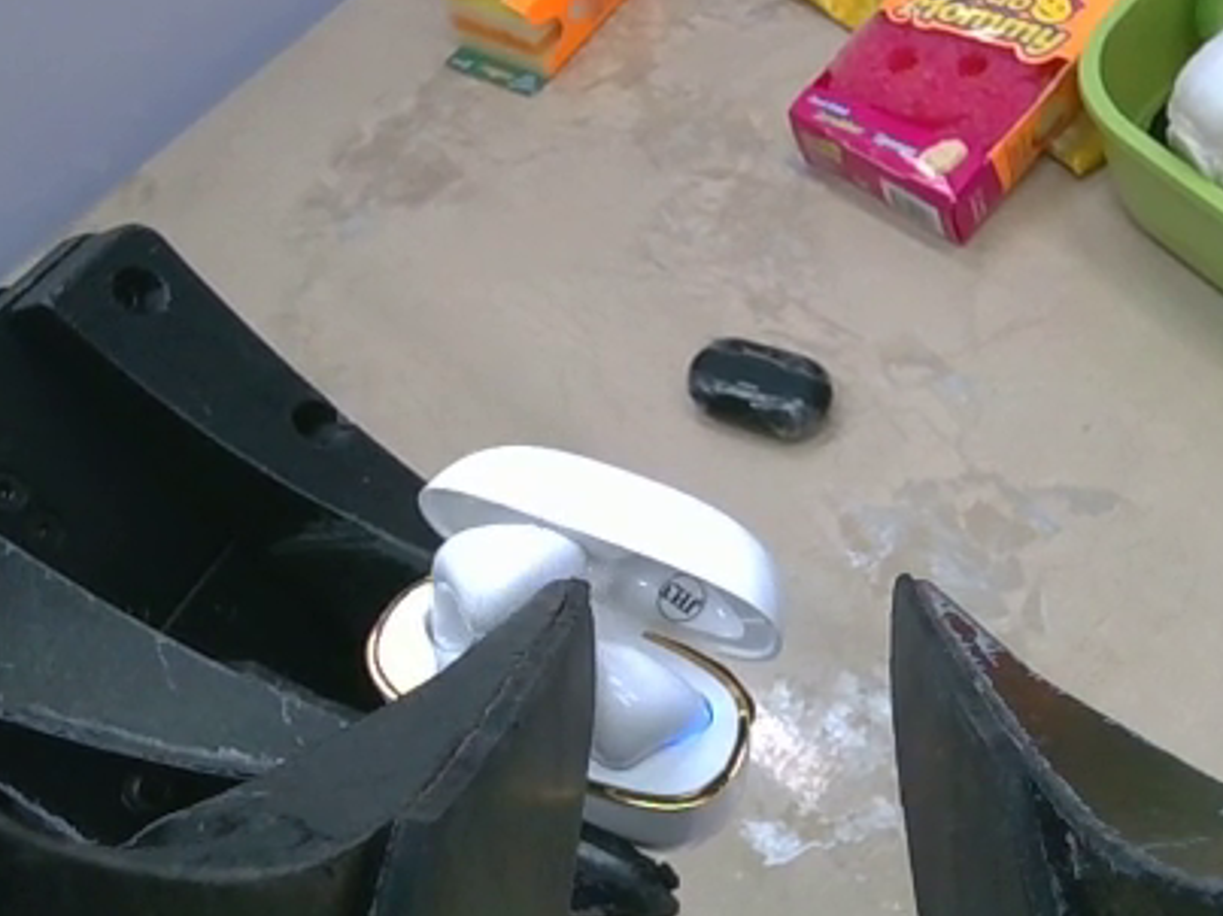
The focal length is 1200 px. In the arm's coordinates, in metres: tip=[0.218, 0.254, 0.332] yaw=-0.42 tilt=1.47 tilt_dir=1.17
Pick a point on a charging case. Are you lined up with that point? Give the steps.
Charging case: pixel (681, 580)
Going straight down, the gripper lands at: (741, 614)
Error right in the image ≈ -0.008 m
Error up in the image ≈ 0.006 m
Image right, in the arm's axes = (cos(yaw), sin(yaw)) = (cos(-0.42), sin(-0.42)) = (0.913, -0.408)
Image up, in the arm's axes = (-sin(yaw), cos(yaw)) = (0.408, 0.913)
Move = error right × image right + error up × image up = -0.008 × (0.913, -0.408) + 0.006 × (0.408, 0.913) = (-0.005, 0.009) m
Goal = tip + move = (0.218, 0.254) + (-0.005, 0.009) = (0.213, 0.263) m
Distance to move = √((-0.005)² + 0.009²) = 0.010 m
Lined up (within 0.02 m)? 0.010 < 0.02, so yes
